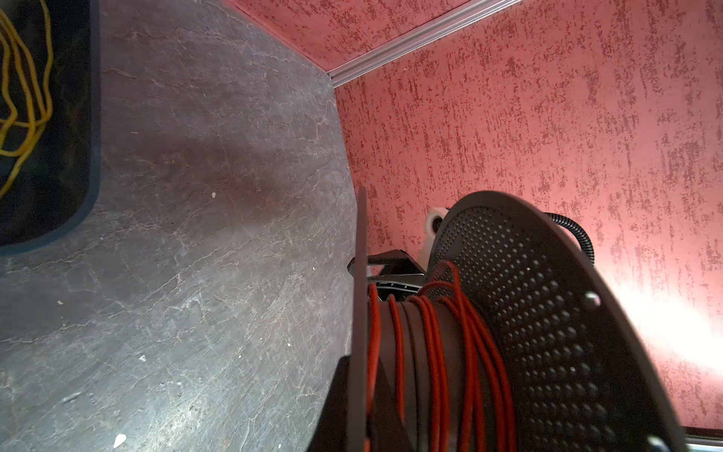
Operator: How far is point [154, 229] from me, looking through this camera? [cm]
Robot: 26.8
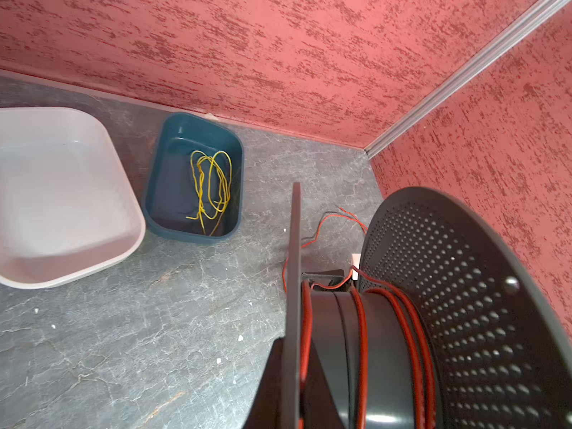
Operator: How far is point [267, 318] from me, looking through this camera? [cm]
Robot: 48.6
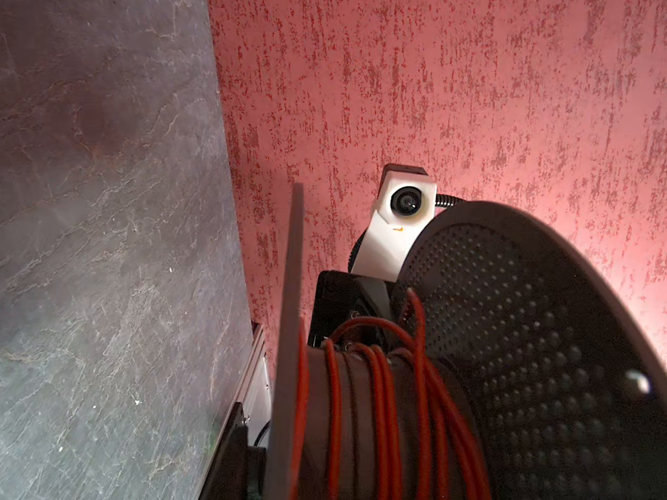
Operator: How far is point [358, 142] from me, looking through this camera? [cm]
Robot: 67.5
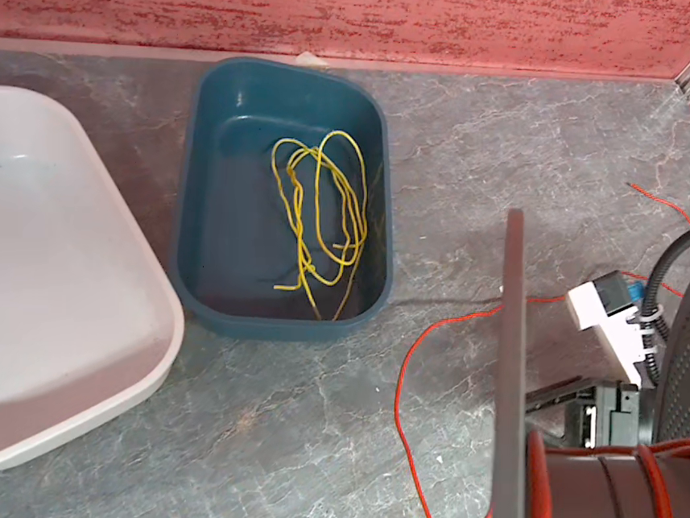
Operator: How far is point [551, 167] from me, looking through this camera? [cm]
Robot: 65.4
